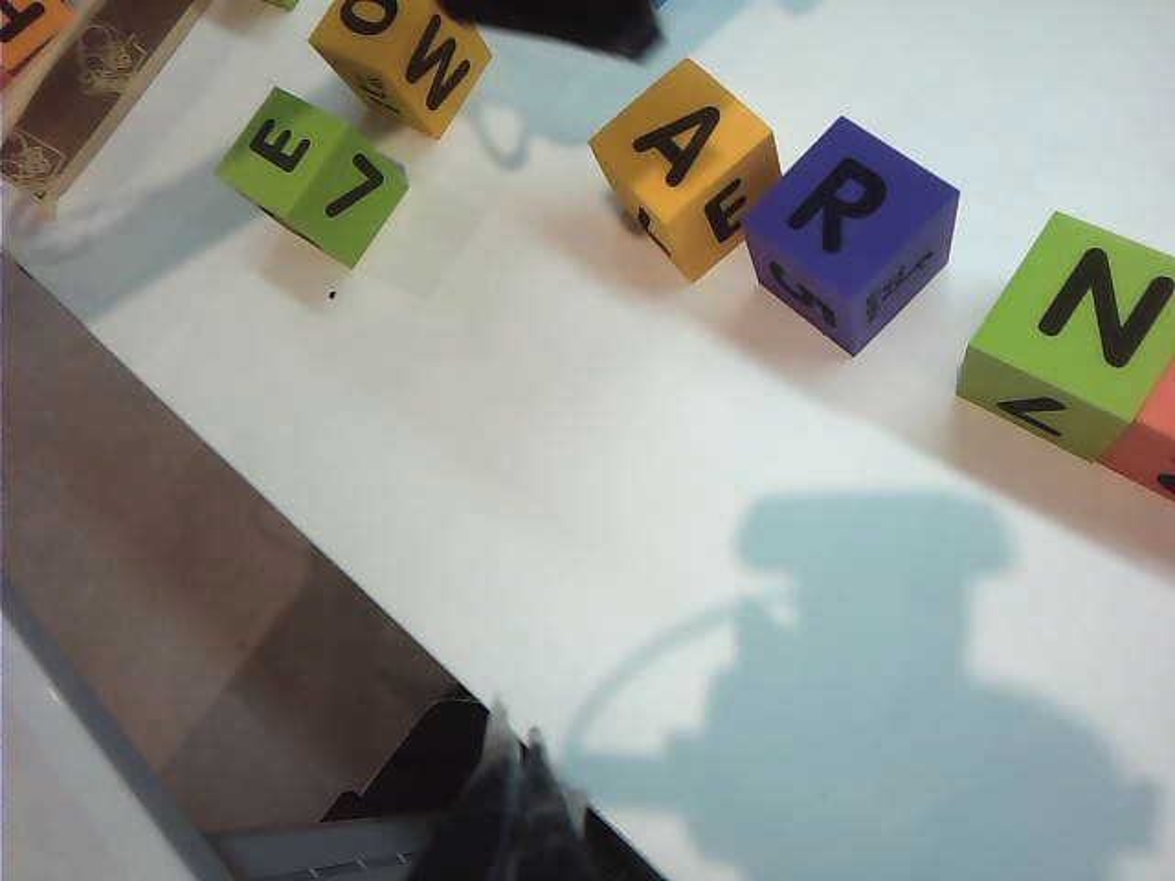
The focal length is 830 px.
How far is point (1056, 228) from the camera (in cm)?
25.7
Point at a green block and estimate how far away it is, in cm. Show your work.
Location: (1067, 358)
Opposite edges: (1030, 431), (1128, 242)
Size in pixels = sqrt((1128 - 1030)**2 + (431 - 242)**2) = 213 px
Real size ~ 6.6 cm
Depth = focal length * real size / size in pixels = 830 * 6.6 / 213 = 25.7 cm
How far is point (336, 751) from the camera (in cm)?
129.7
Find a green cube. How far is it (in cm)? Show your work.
Location: (300, 160)
Opposite edges: (282, 221), (350, 124)
Size in pixels = sqrt((350 - 282)**2 + (221 - 124)**2) = 118 px
Real size ~ 5.1 cm
Depth = focal length * real size / size in pixels = 830 * 5.1 / 118 = 35.9 cm
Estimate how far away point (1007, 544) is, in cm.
28.5
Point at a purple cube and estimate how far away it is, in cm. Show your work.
Location: (850, 234)
Opposite edges: (787, 301), (916, 164)
Size in pixels = sqrt((916 - 787)**2 + (301 - 164)**2) = 188 px
Real size ~ 6.4 cm
Depth = focal length * real size / size in pixels = 830 * 6.4 / 188 = 28.3 cm
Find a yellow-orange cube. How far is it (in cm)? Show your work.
Location: (687, 156)
Opposite edges: (635, 217), (753, 112)
Size in pixels = sqrt((753 - 635)**2 + (217 - 112)**2) = 158 px
Real size ~ 5.7 cm
Depth = focal length * real size / size in pixels = 830 * 5.7 / 158 = 29.9 cm
